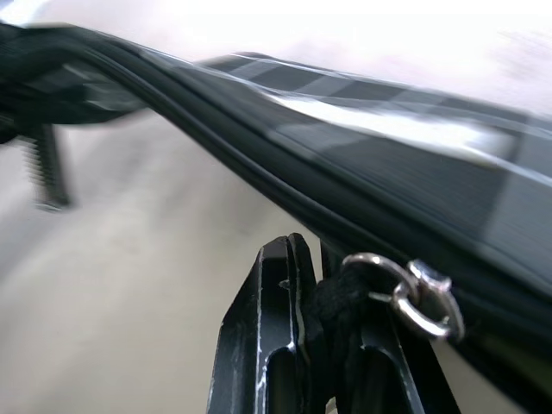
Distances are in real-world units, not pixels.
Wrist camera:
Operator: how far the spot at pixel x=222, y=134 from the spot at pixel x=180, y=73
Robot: ~2.3 cm
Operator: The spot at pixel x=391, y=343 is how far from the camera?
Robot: ~6.0 cm
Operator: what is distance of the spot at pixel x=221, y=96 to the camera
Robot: ~8.4 cm
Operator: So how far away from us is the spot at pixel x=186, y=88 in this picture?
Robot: ~8.7 cm
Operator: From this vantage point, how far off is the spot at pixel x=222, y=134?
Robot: ~8.1 cm
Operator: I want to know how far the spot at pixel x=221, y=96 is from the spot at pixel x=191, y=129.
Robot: ~1.1 cm
